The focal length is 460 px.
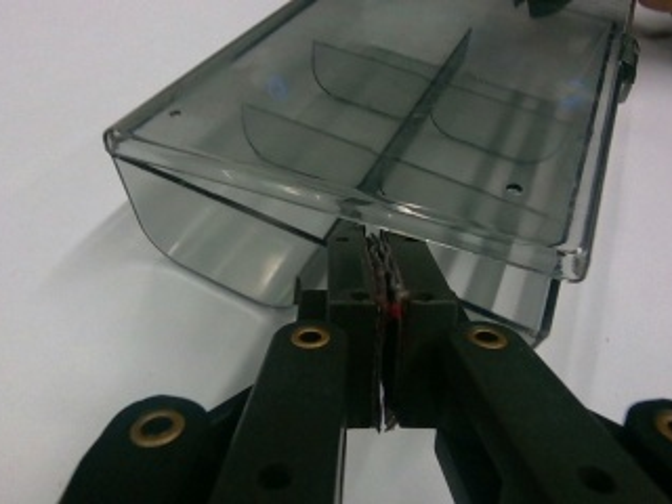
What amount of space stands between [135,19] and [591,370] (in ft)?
0.971

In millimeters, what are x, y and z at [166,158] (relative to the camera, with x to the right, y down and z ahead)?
(-45, -25, 122)

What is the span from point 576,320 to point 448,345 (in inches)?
4.29

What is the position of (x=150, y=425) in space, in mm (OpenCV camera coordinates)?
(-24, 22, 58)

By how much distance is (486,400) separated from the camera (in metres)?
0.060

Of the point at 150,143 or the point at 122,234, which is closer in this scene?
the point at 150,143

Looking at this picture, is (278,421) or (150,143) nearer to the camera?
(278,421)

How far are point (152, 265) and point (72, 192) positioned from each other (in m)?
0.053

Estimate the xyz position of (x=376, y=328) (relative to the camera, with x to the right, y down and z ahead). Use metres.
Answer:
(0.007, 0.013, 0.077)

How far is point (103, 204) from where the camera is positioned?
175mm

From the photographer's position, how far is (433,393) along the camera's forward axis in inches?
3.03

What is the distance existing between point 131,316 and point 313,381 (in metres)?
0.105

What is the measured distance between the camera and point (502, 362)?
0.067m

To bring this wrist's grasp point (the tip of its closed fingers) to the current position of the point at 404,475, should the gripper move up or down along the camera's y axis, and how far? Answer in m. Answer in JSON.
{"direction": "down", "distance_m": 0.053}

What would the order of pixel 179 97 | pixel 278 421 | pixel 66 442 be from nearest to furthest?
pixel 278 421 < pixel 66 442 < pixel 179 97

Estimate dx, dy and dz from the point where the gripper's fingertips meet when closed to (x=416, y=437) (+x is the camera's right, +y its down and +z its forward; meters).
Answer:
(0.015, 0.045, 0.015)

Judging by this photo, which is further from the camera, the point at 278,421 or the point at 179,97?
the point at 179,97

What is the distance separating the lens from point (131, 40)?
254 mm

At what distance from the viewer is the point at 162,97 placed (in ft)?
0.465

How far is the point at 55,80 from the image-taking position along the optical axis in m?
0.226

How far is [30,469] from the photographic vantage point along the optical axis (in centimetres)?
11.6

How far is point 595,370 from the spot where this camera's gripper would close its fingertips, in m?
0.087

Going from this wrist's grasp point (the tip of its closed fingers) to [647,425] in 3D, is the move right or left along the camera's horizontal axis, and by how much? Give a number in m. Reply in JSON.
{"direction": "right", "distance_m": 0.031}

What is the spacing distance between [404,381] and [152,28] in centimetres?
27.0

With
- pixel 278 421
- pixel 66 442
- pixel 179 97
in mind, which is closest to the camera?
pixel 278 421

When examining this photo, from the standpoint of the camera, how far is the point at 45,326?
0.464ft
